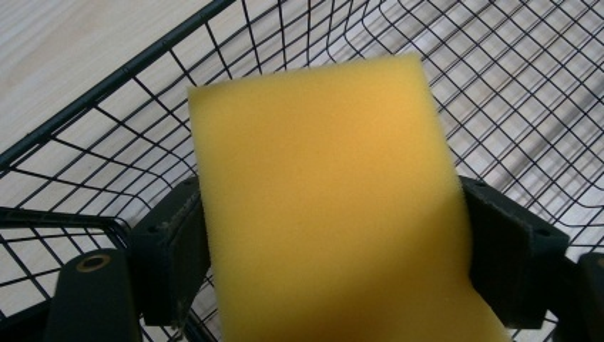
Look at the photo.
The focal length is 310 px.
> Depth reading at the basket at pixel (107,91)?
approximately 0.082 metres
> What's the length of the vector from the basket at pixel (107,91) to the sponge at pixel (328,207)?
approximately 0.066 metres
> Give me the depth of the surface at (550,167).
approximately 0.156 metres
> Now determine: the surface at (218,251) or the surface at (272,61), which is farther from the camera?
the surface at (272,61)
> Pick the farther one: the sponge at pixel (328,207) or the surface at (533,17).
the surface at (533,17)
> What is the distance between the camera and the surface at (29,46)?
approximately 0.165 metres
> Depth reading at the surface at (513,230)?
approximately 0.067 metres
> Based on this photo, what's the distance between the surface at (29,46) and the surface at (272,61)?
approximately 0.132 metres
